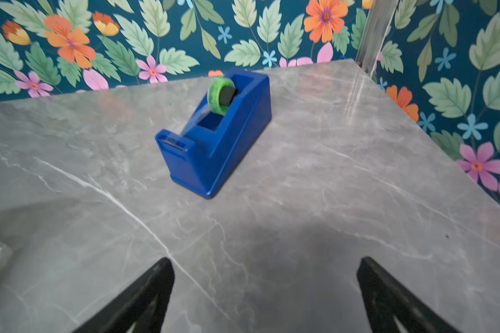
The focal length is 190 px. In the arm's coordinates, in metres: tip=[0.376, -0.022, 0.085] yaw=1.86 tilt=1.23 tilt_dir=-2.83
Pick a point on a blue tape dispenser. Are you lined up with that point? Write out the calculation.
Blue tape dispenser: pixel (216, 136)
Spot straight below the gripper: (266, 299)
Offset right in the picture ≈ -0.049 m
Offset up in the picture ≈ 0.126 m
Picture right, in the arm's axes = (cos(yaw), sin(yaw)) = (cos(1.86), sin(1.86)) = (-0.285, 0.958)
Picture up, in the arm's axes = (-sin(yaw), cos(yaw)) = (-0.958, -0.285)
Move = offset right × picture right + offset up × picture up = -0.049 × (-0.285, 0.958) + 0.126 × (-0.958, -0.285) = (-0.107, -0.083) m
Goal = tip + move = (0.376, -0.022) + (-0.107, -0.083) = (0.269, -0.105) m
Distance to move = √((-0.107)² + (-0.083)²) = 0.135 m
Lined up (within 0.02 m)? 0.135 ≥ 0.02, so no
